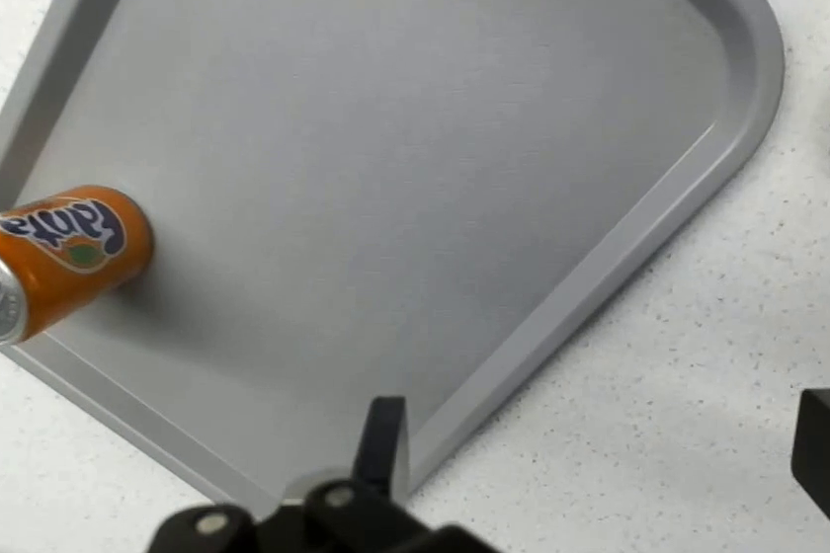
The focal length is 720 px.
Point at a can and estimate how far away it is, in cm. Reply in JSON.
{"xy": [22, 266], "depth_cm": 31.8}
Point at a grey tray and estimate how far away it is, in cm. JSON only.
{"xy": [413, 162], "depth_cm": 38.4}
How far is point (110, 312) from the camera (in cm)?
44.2
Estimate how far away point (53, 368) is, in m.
0.45
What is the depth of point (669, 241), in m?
0.37
